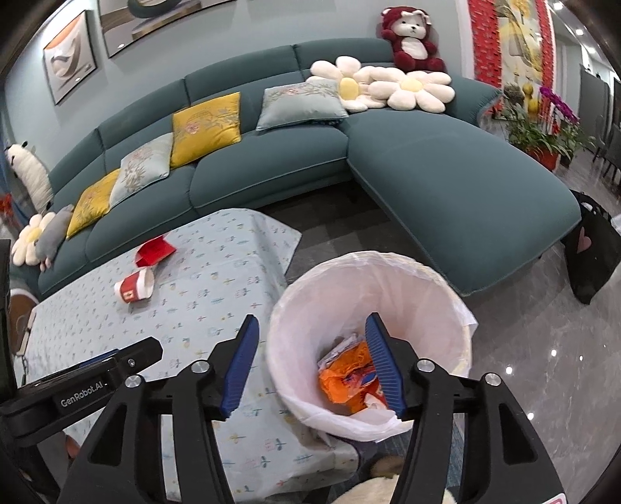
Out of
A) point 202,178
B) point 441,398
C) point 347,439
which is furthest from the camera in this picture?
point 202,178

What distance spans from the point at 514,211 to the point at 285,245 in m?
0.623

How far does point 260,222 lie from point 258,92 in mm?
1084

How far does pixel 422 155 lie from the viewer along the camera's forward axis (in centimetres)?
65.4

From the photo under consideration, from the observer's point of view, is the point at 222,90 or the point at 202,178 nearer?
the point at 202,178

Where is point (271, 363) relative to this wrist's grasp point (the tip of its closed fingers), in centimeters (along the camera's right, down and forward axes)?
(-4.6, 7.9, 12.3)

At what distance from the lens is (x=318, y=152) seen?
0.905 metres

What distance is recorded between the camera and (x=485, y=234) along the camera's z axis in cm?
43.6

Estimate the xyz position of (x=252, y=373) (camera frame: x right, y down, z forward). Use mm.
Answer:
(-75, 143, 275)

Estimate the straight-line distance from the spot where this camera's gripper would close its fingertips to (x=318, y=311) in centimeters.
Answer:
25.2

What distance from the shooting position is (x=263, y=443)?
0.213 meters

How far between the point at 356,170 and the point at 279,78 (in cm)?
89.3

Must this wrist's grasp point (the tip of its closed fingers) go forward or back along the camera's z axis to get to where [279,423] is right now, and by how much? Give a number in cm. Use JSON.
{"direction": "forward", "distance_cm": 10.0}

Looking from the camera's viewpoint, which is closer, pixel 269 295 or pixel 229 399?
pixel 229 399

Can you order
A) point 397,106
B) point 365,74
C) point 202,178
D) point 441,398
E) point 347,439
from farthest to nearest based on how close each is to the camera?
1. point 365,74
2. point 397,106
3. point 202,178
4. point 347,439
5. point 441,398

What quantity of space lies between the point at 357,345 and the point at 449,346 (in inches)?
7.75

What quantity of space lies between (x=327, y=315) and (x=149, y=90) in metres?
1.749

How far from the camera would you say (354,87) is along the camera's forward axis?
1.136m

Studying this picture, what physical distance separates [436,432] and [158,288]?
0.506m

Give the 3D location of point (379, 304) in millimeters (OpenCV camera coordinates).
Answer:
(116, 76, 403)

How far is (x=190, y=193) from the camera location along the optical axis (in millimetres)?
876

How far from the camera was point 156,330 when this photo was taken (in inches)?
13.61

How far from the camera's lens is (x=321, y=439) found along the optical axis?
0.821 feet

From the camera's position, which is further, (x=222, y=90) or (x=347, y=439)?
(x=222, y=90)

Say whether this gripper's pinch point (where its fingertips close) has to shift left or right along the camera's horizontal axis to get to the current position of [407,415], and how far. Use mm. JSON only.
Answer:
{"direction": "right", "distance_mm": 32}

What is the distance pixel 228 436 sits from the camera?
0.724 ft

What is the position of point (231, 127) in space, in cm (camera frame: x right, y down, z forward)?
(-39.2, -65.1, 100.3)
